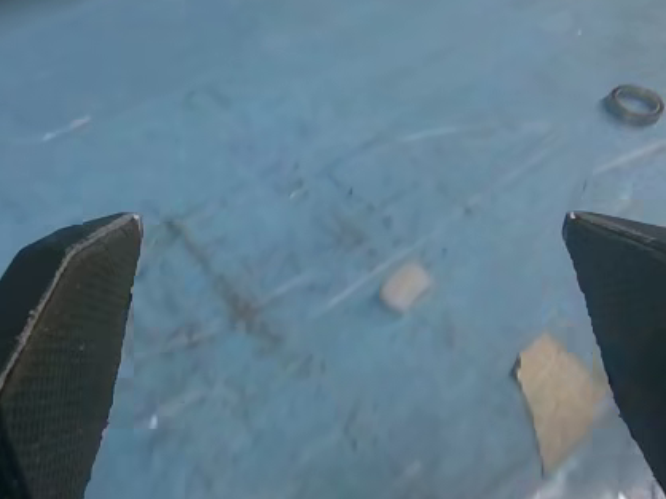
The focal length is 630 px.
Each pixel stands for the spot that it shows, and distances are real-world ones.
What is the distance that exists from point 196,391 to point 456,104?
14.4cm

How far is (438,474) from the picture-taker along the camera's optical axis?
6.04 inches

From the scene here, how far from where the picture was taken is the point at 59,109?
0.748ft

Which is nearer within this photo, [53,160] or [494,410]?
[494,410]

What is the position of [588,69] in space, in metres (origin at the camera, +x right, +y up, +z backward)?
(0.103, 0.073, -0.256)

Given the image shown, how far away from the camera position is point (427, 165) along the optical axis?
0.714ft

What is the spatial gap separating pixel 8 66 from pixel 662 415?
0.258 m

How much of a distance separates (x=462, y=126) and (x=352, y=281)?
0.268ft

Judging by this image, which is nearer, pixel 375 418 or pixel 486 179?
pixel 375 418

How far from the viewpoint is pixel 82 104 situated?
0.756 ft

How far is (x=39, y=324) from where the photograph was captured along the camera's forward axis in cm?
6.7

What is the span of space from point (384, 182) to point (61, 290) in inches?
5.89

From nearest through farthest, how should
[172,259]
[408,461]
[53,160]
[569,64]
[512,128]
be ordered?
[408,461] < [172,259] < [53,160] < [512,128] < [569,64]

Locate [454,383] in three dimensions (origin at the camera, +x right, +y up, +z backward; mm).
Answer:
(31, -34, -168)

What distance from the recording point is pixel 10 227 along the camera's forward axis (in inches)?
7.54

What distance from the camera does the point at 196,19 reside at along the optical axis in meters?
0.269

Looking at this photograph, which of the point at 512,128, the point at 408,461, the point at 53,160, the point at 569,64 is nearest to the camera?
the point at 408,461

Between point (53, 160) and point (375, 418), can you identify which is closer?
point (375, 418)

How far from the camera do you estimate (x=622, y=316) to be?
8.9 centimetres

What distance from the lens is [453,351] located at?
0.571ft

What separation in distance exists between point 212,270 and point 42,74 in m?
0.125

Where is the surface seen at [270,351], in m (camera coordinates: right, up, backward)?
(-0.017, -0.027, -0.170)

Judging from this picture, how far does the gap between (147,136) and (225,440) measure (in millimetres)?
116
